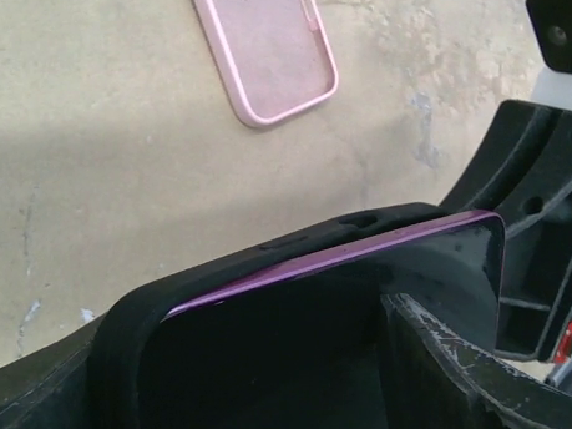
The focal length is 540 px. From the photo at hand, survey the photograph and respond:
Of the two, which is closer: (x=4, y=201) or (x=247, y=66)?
(x=4, y=201)

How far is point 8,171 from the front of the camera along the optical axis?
0.202 meters

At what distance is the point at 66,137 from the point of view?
21.8 cm

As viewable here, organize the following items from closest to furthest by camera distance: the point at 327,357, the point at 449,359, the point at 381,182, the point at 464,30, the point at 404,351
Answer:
the point at 449,359 → the point at 404,351 → the point at 327,357 → the point at 381,182 → the point at 464,30

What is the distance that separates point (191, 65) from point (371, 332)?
168mm

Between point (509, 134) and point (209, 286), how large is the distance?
163mm

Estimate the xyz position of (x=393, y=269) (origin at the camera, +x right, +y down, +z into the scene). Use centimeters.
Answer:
(3.0, 1.6, 15.1)

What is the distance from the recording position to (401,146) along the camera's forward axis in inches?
14.74

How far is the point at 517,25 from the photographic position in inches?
20.46

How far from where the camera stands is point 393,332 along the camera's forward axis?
0.430 ft

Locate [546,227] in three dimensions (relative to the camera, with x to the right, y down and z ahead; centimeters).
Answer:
(10.3, 0.5, 20.8)

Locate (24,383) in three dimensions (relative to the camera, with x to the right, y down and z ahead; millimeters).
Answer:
(-41, 27, 85)

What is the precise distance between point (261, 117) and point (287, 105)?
0.066 feet

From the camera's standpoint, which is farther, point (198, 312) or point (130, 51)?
point (130, 51)

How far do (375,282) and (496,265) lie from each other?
0.066 m

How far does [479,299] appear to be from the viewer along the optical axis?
185mm

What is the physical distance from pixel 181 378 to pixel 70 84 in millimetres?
154

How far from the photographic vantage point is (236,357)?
120mm

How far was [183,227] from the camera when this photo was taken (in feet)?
0.825

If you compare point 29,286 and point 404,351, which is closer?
point 404,351

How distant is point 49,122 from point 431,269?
0.157 metres

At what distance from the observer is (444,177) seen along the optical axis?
0.409 meters

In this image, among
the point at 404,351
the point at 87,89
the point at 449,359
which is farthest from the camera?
the point at 87,89
